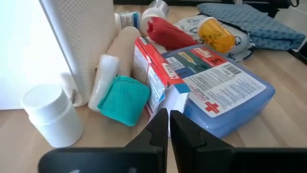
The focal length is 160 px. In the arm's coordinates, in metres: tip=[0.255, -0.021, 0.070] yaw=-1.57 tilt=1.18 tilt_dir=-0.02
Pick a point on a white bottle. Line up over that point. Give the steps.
White bottle: at (45, 113)
Going straight down, the gripper lands at: (164, 146)
Error right in the picture ≈ -0.117 m
Error up in the picture ≈ 0.028 m
Picture right, in the arm's axes = (cos(yaw), sin(yaw)) = (cos(-1.57), sin(-1.57)) = (0.001, -1.000)
Picture up, in the arm's axes = (-sin(yaw), cos(yaw)) = (1.000, 0.001)
Move = error right · picture right + error up · picture up = -0.117 · (0.001, -1.000) + 0.028 · (1.000, 0.001) = (0.028, 0.117) m
Target = tip + move = (0.255, -0.021) + (0.028, 0.117) = (0.283, 0.096) m
Distance to move = √(0.028² + 0.117²) = 0.120 m
Lined up before the move (within 0.02 m)? 0.120 ≥ 0.02, so no
